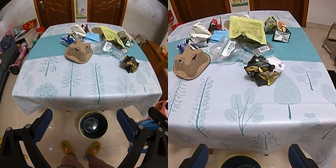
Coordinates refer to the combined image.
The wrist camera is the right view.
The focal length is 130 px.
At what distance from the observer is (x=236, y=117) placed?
0.24 meters

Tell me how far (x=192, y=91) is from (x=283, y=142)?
254mm

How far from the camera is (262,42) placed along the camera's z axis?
0.35m

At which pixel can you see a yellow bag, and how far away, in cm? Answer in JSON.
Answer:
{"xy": [248, 28], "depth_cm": 36.2}

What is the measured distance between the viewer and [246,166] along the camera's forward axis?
693 mm

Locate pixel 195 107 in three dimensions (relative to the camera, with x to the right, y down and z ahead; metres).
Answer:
(-0.123, 0.047, 0.261)

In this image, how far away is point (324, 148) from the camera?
28.5 centimetres

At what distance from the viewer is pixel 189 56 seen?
0.31 meters

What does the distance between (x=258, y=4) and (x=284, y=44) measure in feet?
6.26

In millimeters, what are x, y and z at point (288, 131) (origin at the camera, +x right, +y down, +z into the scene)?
(72, 90, 235)

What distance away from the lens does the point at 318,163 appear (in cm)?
31.8

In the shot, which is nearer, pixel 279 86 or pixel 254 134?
pixel 254 134

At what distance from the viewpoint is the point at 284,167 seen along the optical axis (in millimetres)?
691

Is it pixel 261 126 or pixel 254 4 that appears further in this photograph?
pixel 254 4

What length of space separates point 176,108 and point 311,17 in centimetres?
233.3

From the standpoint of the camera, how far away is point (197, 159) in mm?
81

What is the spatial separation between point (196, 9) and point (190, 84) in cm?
219.9

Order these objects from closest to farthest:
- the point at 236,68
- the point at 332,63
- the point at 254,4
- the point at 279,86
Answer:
the point at 279,86, the point at 236,68, the point at 332,63, the point at 254,4
